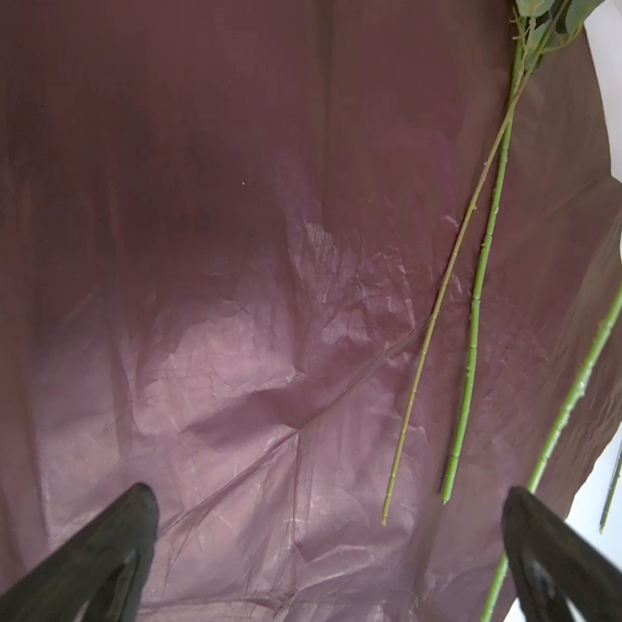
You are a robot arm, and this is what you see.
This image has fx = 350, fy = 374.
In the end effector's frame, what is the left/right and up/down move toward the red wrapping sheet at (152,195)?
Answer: The planar move that aligns the end effector with the red wrapping sheet is 3.1 inches left and 2.3 inches up.
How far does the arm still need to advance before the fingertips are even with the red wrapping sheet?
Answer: Measured along the approach axis, the fingertips are short of the red wrapping sheet by 4.0 inches.
